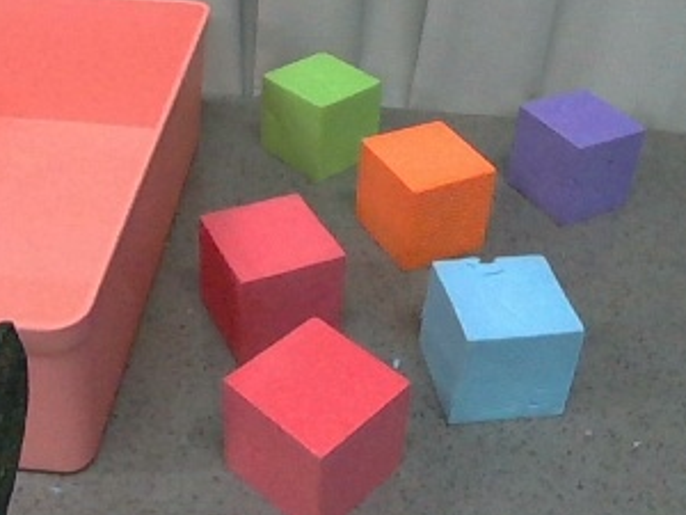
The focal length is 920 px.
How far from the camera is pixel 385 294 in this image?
0.55 m

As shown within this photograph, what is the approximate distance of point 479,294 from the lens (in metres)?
0.46

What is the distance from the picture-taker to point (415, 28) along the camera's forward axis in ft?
2.28

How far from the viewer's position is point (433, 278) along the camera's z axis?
0.47m

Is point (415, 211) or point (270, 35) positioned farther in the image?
point (270, 35)

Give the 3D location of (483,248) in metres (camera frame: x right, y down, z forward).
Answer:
(0.090, -0.006, 0.590)

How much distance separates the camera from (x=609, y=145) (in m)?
0.59

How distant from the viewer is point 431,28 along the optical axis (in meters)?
0.68

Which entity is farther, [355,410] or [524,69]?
[524,69]

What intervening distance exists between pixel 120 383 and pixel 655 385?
0.28 metres

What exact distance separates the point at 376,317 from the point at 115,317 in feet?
0.53

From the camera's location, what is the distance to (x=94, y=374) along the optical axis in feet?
1.30

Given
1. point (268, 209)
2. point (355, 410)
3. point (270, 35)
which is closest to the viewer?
point (355, 410)

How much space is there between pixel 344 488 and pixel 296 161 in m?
0.30

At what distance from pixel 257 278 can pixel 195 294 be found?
0.09 m

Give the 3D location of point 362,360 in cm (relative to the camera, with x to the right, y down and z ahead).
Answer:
(0.9, 4.6, 41.7)

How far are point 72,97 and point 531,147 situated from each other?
33.4 centimetres

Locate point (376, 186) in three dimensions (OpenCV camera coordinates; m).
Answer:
(0.020, -0.044, 0.567)

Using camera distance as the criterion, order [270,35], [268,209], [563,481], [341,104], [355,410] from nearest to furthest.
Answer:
[355,410]
[563,481]
[268,209]
[341,104]
[270,35]

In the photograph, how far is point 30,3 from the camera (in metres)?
0.62

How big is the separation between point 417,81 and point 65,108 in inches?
10.62

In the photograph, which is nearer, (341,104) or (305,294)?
(305,294)

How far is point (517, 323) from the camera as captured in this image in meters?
0.44
